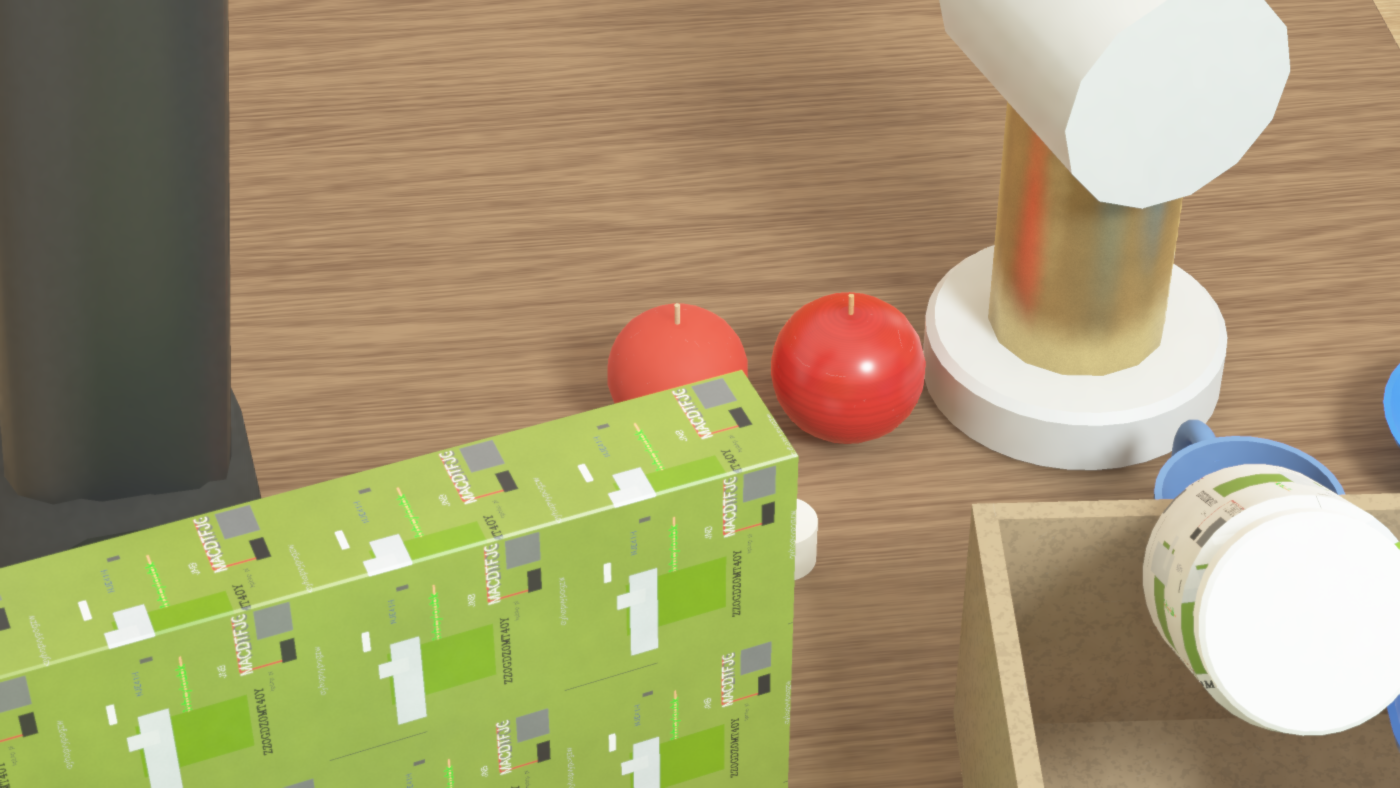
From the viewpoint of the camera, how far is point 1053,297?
4.082 feet

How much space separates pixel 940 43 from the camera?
5.041 feet

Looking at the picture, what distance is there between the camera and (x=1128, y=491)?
49.66 inches

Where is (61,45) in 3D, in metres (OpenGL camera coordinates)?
(-0.203, 0.111, -0.885)

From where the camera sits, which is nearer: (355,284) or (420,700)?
(420,700)

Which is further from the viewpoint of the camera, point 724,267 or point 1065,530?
point 724,267

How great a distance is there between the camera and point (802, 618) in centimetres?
120.0

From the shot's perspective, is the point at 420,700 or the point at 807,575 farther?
the point at 807,575

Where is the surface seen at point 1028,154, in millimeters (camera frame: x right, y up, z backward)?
(143, 104, -1209)

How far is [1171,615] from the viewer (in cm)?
100.2

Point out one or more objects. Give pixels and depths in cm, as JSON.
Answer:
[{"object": "jar", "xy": [1278, 599], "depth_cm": 95.9}]

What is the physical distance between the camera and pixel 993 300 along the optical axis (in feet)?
4.219

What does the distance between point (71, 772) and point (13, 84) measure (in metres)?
0.230

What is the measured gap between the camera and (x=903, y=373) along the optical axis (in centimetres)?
125.0

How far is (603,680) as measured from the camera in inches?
39.85

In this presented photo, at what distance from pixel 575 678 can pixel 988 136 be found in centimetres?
55.8

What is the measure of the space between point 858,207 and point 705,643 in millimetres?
450

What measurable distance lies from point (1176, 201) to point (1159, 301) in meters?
0.055
